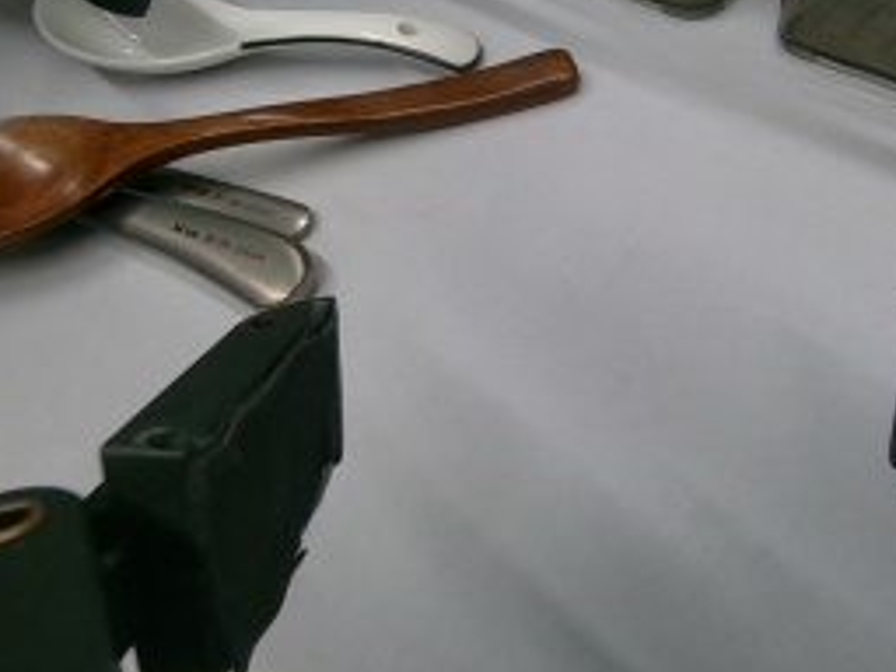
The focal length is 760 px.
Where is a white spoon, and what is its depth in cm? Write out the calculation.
Position in the image: (194, 29)
Opposite edges: (40, 28), (446, 28)
Size in the image = 446 - 40 = 406 px
Real size ≈ 12.1 cm
Depth = focal length · real size / size in the image = 760 · 12.1 / 406 = 22.7 cm
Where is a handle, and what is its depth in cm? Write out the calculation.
Position in the image: (257, 264)
Opposite edges: (190, 268), (216, 215)
Size in the image = √((216 - 190)² + (268 - 215)²) = 59 px
Real size ≈ 1.4 cm
Depth = focal length · real size / size in the image = 760 · 1.4 / 59 = 18.0 cm
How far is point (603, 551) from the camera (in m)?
0.13
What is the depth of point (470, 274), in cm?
16.9
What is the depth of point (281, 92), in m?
0.22
